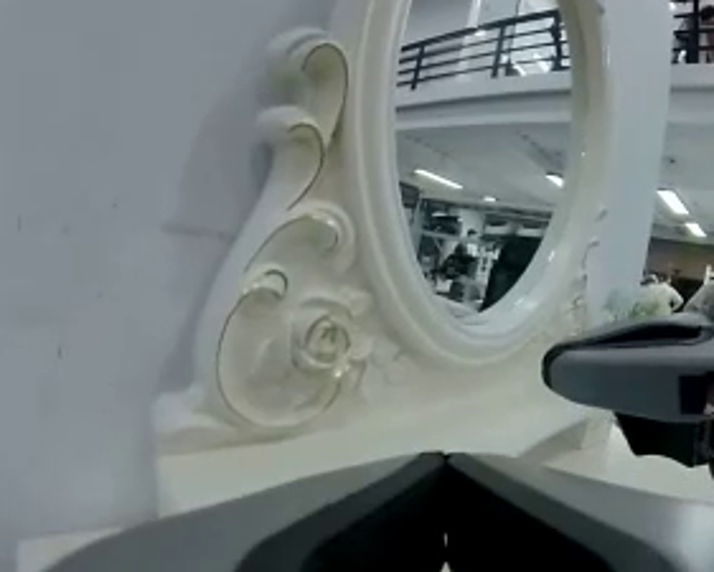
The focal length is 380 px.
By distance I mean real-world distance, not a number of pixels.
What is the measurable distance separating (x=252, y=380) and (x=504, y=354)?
347mm

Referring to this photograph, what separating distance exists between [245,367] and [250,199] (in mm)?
142

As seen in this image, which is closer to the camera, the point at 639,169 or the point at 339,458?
the point at 339,458

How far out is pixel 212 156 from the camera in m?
0.311

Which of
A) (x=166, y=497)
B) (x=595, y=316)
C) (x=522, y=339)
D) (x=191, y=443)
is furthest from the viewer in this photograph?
(x=595, y=316)

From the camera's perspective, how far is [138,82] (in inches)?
10.56

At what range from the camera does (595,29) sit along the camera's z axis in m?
0.501

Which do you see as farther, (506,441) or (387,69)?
(506,441)

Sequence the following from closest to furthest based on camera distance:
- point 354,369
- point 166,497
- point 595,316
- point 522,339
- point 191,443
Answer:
point 166,497, point 191,443, point 354,369, point 522,339, point 595,316

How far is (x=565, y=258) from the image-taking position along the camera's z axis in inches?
23.48

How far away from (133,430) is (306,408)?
0.497 feet

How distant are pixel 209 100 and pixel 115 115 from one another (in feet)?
0.246

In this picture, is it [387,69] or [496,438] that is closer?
[387,69]

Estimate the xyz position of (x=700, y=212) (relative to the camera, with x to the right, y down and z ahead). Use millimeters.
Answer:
(5051, -1094, 4219)

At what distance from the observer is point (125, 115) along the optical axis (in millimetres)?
270

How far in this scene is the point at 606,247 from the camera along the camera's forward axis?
2.233 feet

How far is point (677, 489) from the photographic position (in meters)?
0.425

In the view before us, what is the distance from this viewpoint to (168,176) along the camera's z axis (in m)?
0.298

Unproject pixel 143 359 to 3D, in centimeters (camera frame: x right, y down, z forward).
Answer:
(-17.8, 6.1, 30.9)

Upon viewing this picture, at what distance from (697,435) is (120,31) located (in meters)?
0.461

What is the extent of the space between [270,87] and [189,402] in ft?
0.885

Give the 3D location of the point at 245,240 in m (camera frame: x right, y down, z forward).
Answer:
(-0.088, -0.035, 0.302)

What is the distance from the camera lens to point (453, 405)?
470 mm
